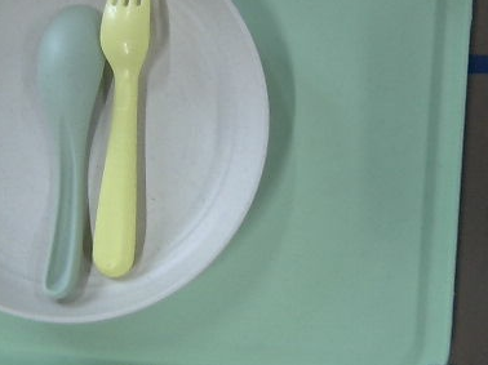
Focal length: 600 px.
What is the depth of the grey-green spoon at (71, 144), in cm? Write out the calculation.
Real size ≈ 15.2 cm
Opposite edges: (71, 7), (71, 297)
Size in the image = 297 − 7 = 290 px
Distance from the camera = focal length × real size / size in the image = 600 × 15.2 / 290 = 31.4 cm
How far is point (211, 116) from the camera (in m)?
0.314
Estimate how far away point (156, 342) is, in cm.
31.9
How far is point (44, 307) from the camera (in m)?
0.315
